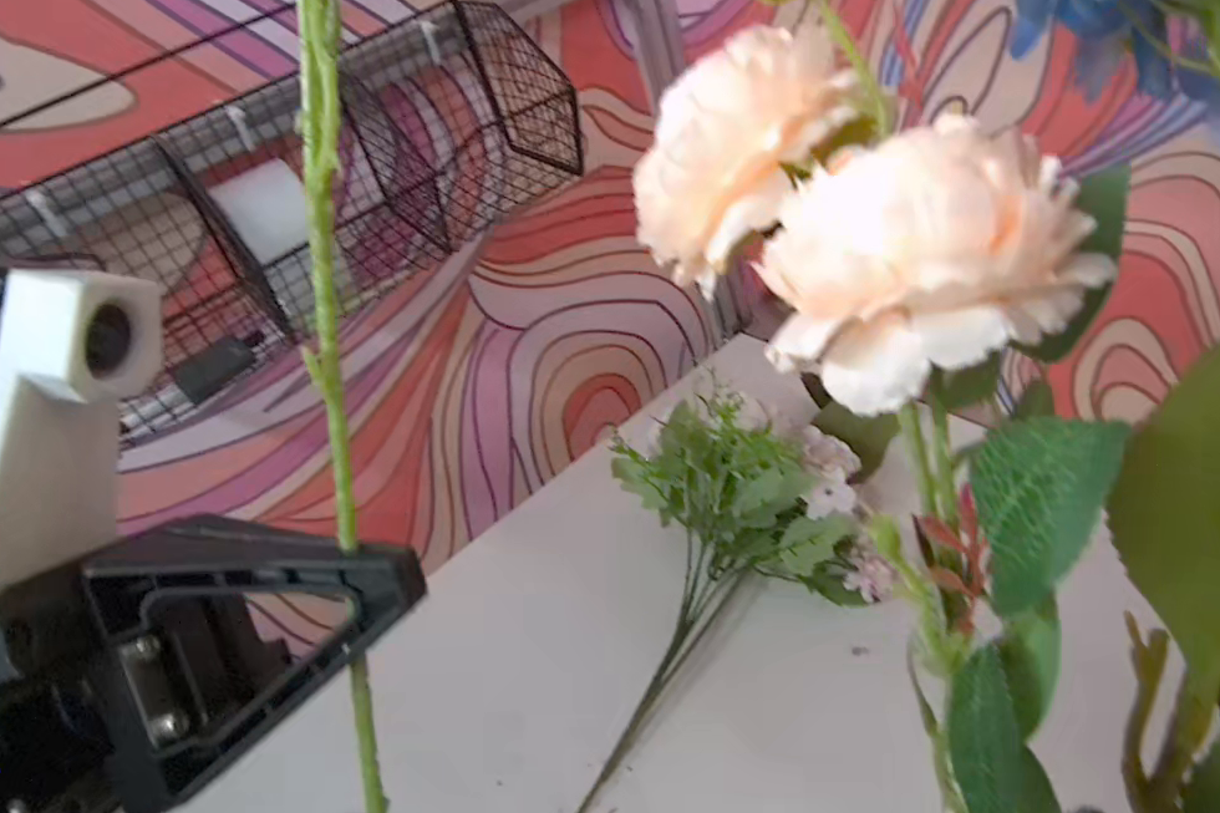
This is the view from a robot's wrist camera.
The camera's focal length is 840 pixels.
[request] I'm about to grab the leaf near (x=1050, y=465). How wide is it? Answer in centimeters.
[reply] ~2.6 cm.
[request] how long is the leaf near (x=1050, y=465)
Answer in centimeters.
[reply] ~3.9 cm.
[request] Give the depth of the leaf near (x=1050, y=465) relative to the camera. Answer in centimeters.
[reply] ~16.8 cm.
